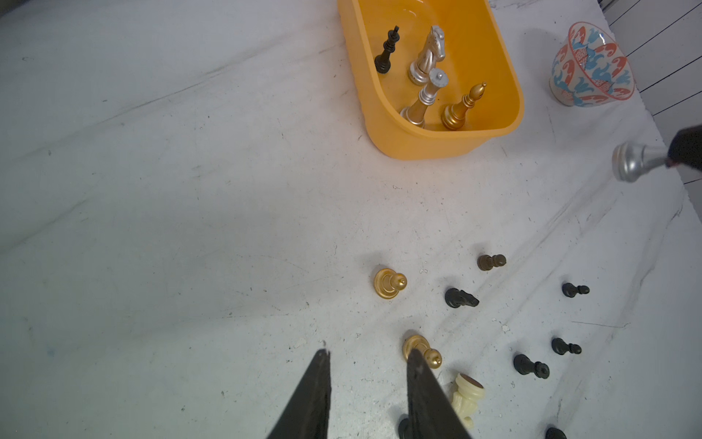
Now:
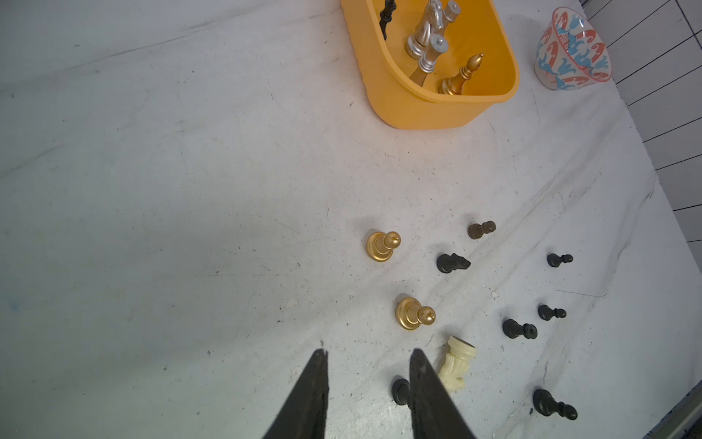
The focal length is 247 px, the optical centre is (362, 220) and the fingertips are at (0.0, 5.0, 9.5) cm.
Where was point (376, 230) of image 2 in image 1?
[384, 266]
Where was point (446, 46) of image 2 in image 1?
[445, 80]
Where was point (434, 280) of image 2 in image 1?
[442, 314]
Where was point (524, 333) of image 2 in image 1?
[536, 371]
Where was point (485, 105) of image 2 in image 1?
[484, 139]
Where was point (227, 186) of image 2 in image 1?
[240, 228]
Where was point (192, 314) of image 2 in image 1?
[207, 355]
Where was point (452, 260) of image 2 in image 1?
[460, 296]
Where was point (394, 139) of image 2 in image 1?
[402, 171]
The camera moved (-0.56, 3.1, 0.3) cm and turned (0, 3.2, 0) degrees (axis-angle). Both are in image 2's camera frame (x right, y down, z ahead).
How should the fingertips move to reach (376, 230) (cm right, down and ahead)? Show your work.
In image 1: (384, 266)
Lens distortion: small, but non-square pixels can throw off triangulation
Depth by eye ~ 22.9 cm
Right of the camera = (x - centre x) * depth / focal length = (376 - 362) * 22.9 / 247 = 1.3 cm
Down from the camera = (y - centre y) * depth / focal length = (230 - 220) * 22.9 / 247 = 0.9 cm
From the fingertips = (right, down, depth) - fingertips = (1.3, 0.9, 22.9) - (0.0, 5.0, 9.5) = (1.3, -4.1, 13.4) cm
Between the fingers? no
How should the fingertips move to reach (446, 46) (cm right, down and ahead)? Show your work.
In image 1: (445, 80)
Lens distortion: small
Corrected for the turn = (445, 80) rotated by (0, -3.2, 0) degrees = (430, 82)
Parallax in y = 82 - 46 = 36 px
Pixels from centre = 82 - 220 = -138 px
Depth = (focal length * move down - pixels from centre * move ahead) / parallax = (247 * 3.1 - (-138) * 0.3) / 36 = (765.7 - (-41.4)) / 36 = 807.1 / 36 = 22.4 cm
Right of the camera ~ 7.5 cm
Down from the camera ~ -14.8 cm
From the fingertips = (right, down, depth) - fingertips = (7.5, -14.8, 22.4) - (0.0, 5.0, 9.5) = (7.5, -19.8, 12.9) cm
Between the fingers? no
